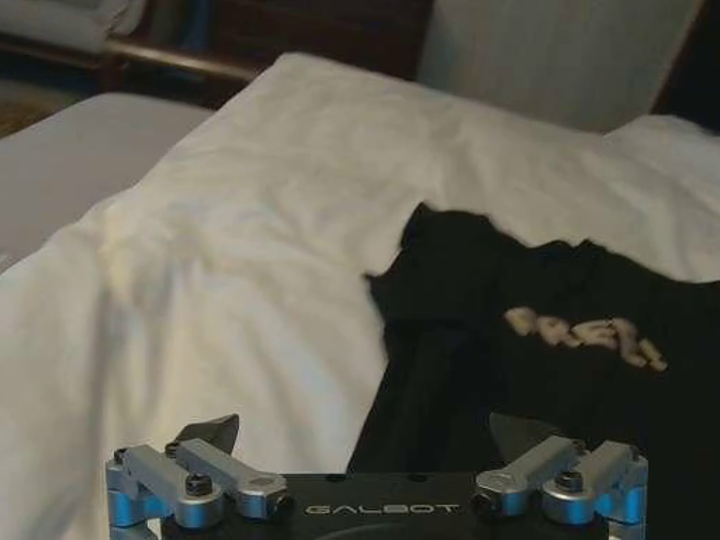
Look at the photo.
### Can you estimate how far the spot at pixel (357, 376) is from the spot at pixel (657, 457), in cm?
roughly 22.7 cm

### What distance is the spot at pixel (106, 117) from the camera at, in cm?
roughly 140.5 cm

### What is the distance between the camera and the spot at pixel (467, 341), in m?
roughly 0.429 m

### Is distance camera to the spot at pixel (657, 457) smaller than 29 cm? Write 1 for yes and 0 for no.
0

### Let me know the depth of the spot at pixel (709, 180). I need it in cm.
roughly 132.1 cm

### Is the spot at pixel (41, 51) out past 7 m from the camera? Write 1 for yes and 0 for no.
0

